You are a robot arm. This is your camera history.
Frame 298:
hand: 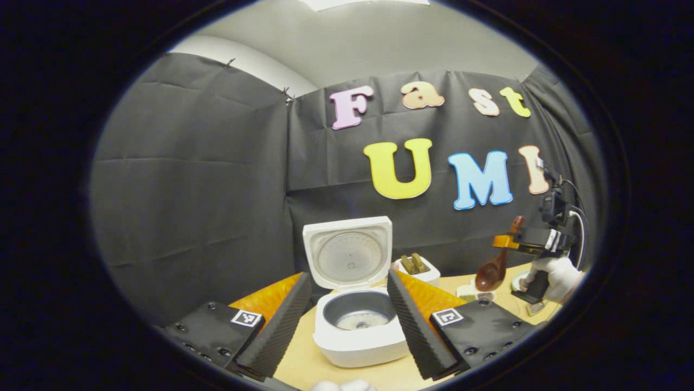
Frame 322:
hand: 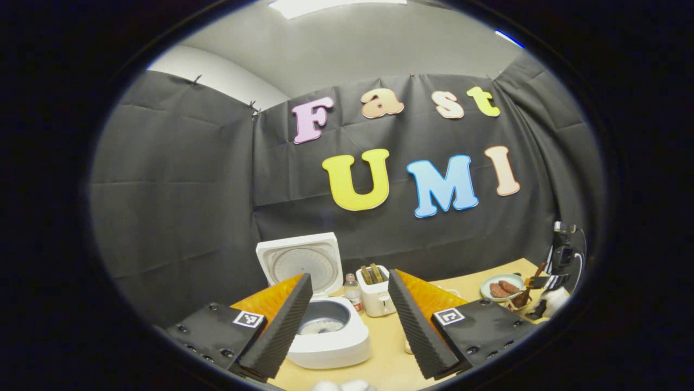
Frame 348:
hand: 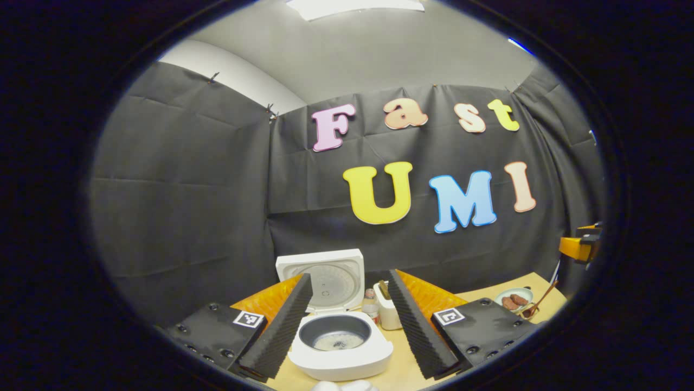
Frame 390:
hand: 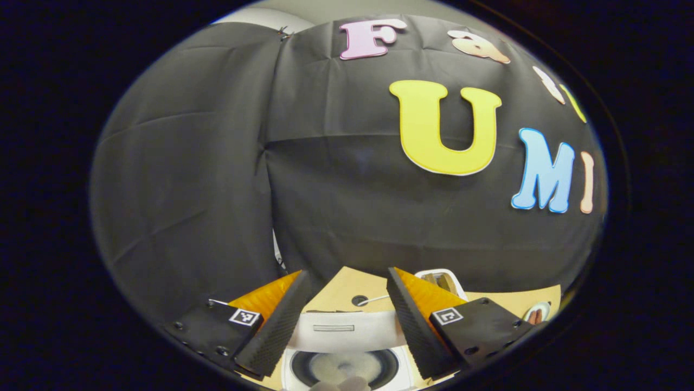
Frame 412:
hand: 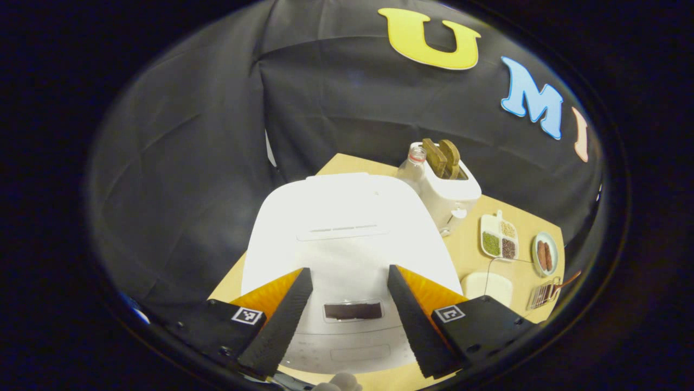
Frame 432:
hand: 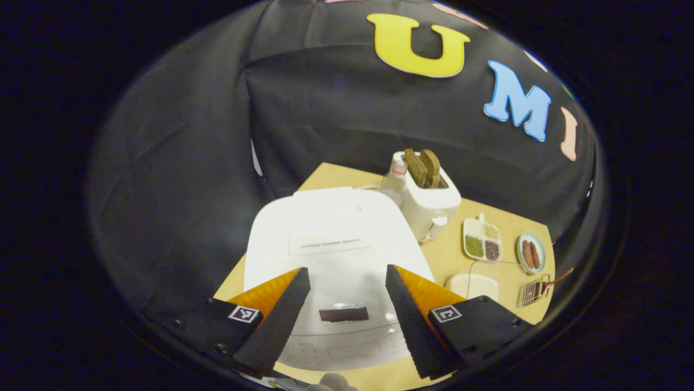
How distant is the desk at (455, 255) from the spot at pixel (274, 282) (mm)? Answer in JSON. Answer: {"answer_mm": 472}
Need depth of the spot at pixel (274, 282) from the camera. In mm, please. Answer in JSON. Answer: {"answer_mm": 115}
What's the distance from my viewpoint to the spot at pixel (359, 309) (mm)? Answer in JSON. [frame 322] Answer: {"answer_mm": 569}
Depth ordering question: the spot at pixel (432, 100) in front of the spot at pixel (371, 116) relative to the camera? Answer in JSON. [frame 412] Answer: {"answer": true}
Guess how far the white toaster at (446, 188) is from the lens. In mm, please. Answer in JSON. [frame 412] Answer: {"answer_mm": 298}
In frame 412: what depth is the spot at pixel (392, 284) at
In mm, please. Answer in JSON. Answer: {"answer_mm": 135}
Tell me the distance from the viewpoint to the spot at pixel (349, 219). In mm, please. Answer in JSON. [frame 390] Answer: {"answer_mm": 616}
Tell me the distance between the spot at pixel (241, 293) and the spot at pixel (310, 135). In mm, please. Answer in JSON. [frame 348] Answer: {"answer_mm": 1143}
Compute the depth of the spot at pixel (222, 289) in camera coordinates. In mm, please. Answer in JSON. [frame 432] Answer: {"answer_mm": 287}
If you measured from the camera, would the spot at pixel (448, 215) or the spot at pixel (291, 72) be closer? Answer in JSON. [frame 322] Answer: {"answer": "spot at pixel (448, 215)"}
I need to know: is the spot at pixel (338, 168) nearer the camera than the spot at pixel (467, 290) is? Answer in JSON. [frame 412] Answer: {"answer": false}
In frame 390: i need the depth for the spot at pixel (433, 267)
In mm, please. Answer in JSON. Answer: {"answer_mm": 553}
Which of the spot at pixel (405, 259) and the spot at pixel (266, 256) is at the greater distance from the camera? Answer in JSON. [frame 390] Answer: {"answer": "spot at pixel (266, 256)"}
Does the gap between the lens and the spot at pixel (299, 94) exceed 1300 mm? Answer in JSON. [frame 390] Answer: {"answer": false}
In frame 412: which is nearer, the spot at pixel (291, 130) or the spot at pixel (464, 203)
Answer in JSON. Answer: {"answer": "spot at pixel (464, 203)"}
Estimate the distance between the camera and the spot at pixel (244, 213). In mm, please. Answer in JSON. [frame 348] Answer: {"answer_mm": 843}
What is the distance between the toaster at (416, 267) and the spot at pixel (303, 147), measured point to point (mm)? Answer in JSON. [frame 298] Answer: {"answer_mm": 971}
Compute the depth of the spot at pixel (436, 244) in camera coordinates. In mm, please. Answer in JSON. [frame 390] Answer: {"answer_mm": 524}
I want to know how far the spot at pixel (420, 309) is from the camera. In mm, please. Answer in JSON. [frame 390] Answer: {"answer_mm": 77}
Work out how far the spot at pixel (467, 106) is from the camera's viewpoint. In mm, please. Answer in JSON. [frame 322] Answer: {"answer_mm": 713}
